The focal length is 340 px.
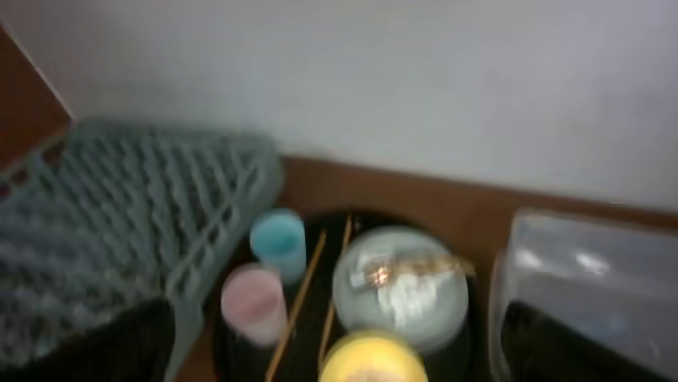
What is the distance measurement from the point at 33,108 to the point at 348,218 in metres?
0.844

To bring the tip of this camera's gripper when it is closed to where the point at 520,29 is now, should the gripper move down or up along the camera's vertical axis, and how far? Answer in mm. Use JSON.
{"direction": "up", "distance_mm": 249}

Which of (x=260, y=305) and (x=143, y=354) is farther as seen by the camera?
(x=260, y=305)

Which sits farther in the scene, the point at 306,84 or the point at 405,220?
the point at 306,84

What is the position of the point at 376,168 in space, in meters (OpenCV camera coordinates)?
(0.082, -0.044, 0.694)

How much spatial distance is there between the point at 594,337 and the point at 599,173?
269 mm

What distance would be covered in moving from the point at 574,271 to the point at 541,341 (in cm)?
51.6

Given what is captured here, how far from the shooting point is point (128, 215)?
0.636 meters

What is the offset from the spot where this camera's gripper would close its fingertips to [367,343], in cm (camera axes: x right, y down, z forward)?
(3.7, 14.7, 31.2)

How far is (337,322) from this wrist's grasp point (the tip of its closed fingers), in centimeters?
40.6

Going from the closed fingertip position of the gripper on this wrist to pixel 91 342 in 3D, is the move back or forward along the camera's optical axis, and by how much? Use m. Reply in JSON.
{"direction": "back", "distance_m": 0.028}

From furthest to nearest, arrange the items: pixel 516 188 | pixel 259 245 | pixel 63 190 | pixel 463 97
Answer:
pixel 63 190 → pixel 516 188 → pixel 463 97 → pixel 259 245

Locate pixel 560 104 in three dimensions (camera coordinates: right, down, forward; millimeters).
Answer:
(332, -126, 503)

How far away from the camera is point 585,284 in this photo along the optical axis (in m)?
0.476

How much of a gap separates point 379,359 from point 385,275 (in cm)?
10.9

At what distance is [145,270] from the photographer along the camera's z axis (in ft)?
1.837

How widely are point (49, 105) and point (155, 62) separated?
0.405 m

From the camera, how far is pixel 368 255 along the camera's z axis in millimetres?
527

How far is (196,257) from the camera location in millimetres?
487

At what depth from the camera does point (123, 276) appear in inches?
22.01

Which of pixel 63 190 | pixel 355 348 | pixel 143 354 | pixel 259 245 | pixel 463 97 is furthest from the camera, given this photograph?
pixel 63 190

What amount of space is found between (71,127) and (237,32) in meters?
0.464

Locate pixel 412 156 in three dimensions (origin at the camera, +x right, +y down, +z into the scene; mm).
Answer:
(146, -64, 657)

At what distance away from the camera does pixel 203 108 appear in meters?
0.752

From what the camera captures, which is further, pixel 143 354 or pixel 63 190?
pixel 63 190

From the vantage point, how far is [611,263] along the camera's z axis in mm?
478

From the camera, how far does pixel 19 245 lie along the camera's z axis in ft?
1.999
